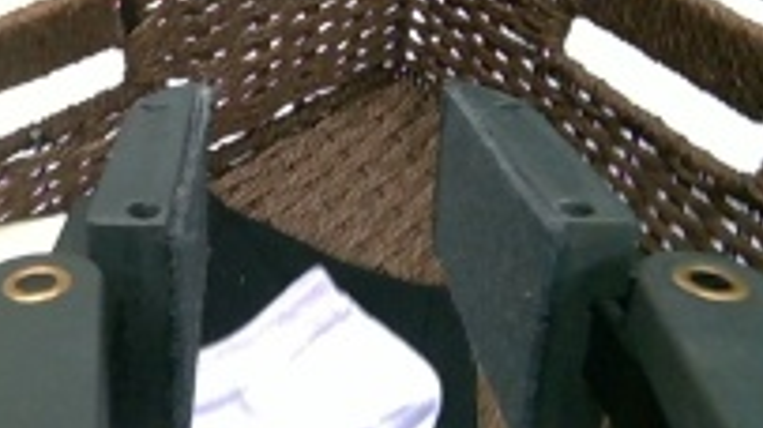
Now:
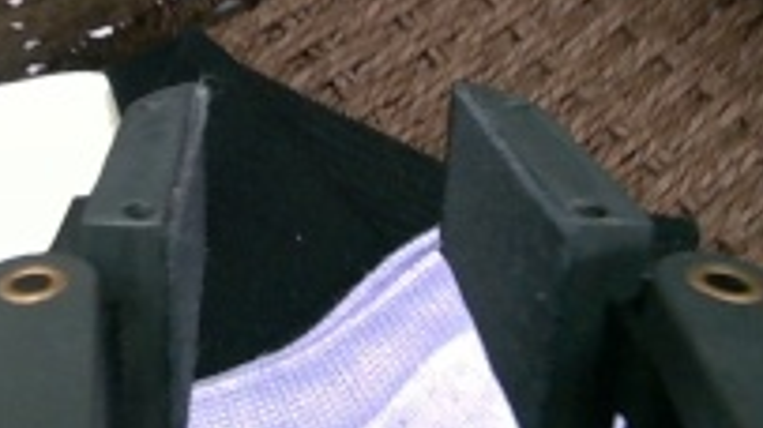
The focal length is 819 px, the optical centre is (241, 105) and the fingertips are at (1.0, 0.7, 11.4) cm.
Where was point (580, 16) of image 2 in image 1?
[422, 181]
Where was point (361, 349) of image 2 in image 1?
[277, 331]
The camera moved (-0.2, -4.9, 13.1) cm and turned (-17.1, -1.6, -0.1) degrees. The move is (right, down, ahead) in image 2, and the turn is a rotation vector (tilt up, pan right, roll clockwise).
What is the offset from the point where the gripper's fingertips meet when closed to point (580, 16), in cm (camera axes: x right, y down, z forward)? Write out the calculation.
Same point in image 1: (422, 181)
Lens distortion: small
Without the rotation = (422, 181) rotated by (17.1, 1.6, 0.1) degrees = (450, -66)
Shift in x = 450 − 580 = -130 px
Pixels from centre = 450 − 241 = 209 px
Depth = (focal length × move right − pixels from centre × move ahead) / shift = (819 × (-0.2) − 209 × 13.1) / (-130) = (-163.8 − 2737.9) / (-130) = -2901.7 / (-130) = 22.3 cm
Right of the camera = (x − centre x) × depth / focal length = (580 − 241) × 22.3 / 819 = 9.2 cm
Down from the camera = (y − centre y) × depth / focal length = (16 − 105) × 22.3 / 819 = -2.4 cm
Offset = (right, down, depth) − fingertips = (9.2, -2.4, 22.3) − (1.0, 0.7, 11.4) = (8.2, -3.1, 10.9) cm
If I closed now, would that point be between the fingertips? no
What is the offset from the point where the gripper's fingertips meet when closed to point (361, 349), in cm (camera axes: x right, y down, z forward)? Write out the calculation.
Same point in image 1: (277, 331)
Lens distortion: small
Without the rotation = (277, 331) rotated by (17.1, 1.6, 0.1) degrees = (298, 81)
Shift in y = 81 − 349 = -268 px
Pixels from centre = 81 − 105 = -24 px
Depth = (focal length × move down − pixels from centre × move ahead) / shift = (819 × (-4.9) − (-24) × 13.1) / (-268) = (-4013.1 − (-314.4)) / (-268) = -3698.7 / (-268) = 13.8 cm
Right of the camera = (x − centre x) × depth / focal length = (361 − 241) × 13.8 / 819 = 2.0 cm
Down from the camera = (y − centre y) × depth / focal length = (349 − 105) × 13.8 / 819 = 4.1 cm
Offset = (right, down, depth) − fingertips = (2.0, 4.1, 13.8) − (1.0, 0.7, 11.4) = (1.0, 3.4, 2.4) cm
If I closed now, would that point be between the fingertips? no
